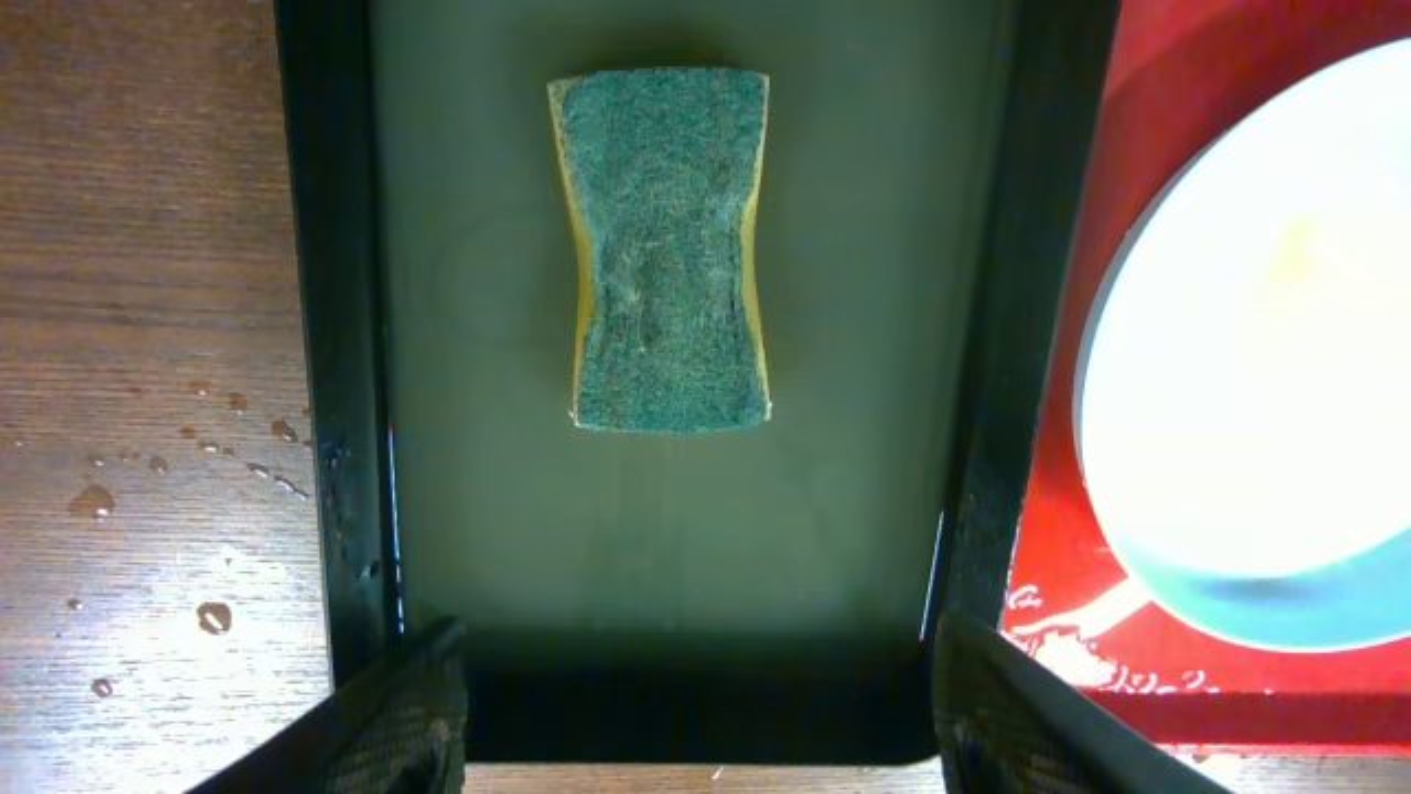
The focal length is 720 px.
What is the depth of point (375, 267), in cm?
20.0
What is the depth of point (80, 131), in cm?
19.5
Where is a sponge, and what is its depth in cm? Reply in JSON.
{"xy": [658, 129], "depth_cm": 17.6}
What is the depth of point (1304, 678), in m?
0.26
